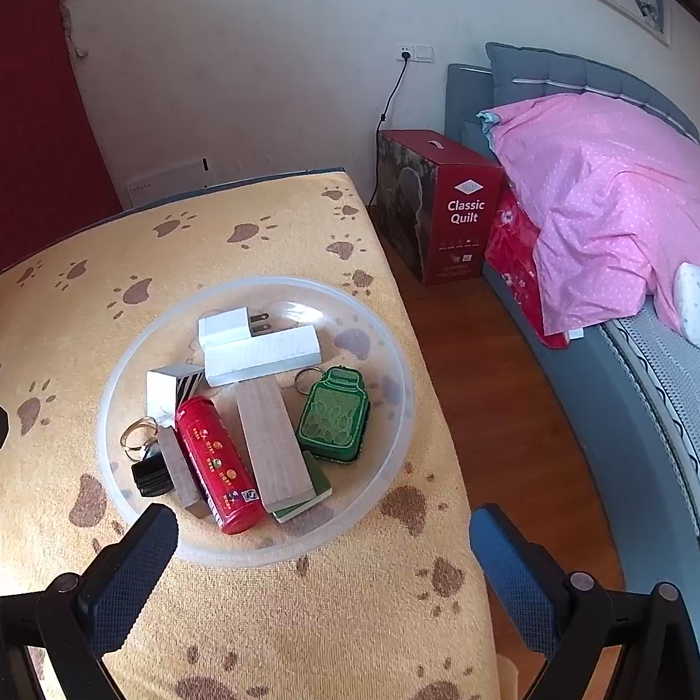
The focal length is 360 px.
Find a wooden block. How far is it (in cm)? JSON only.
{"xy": [276, 459], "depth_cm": 20.3}
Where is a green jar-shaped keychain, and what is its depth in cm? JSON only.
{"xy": [331, 427], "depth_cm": 22.7}
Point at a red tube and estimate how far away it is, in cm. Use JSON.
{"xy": [228, 485], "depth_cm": 19.8}
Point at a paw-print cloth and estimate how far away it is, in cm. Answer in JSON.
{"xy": [360, 641], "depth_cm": 17.6}
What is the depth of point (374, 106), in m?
1.133
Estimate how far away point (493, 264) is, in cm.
120.3
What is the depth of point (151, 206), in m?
0.470
